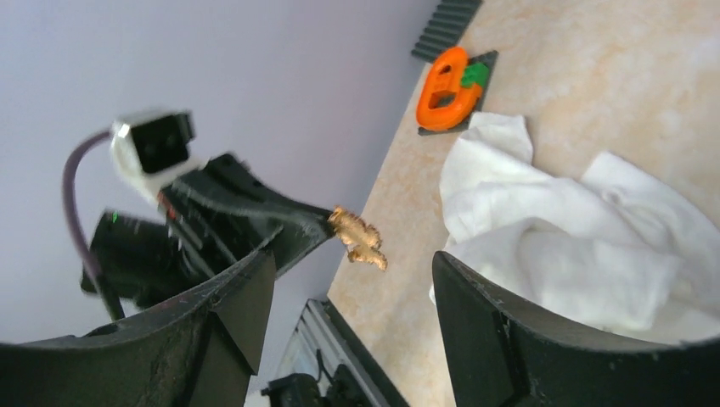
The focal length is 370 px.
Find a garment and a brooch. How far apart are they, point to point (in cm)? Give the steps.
Garment: pixel (578, 247), depth ≈ 26.7 cm
Brooch: pixel (357, 238), depth ≈ 21.1 cm
Gap in the image plane ≈ 16.2 cm
Depth gap = 26.7 - 21.1 = 5.6 cm
Distance = sqrt(gap in the image plane^2 + depth gap^2) = sqrt(16.2^2 + 5.6^2) = 17.1 cm
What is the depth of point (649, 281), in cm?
23.0
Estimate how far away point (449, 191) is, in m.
0.512
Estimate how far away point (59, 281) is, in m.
0.605
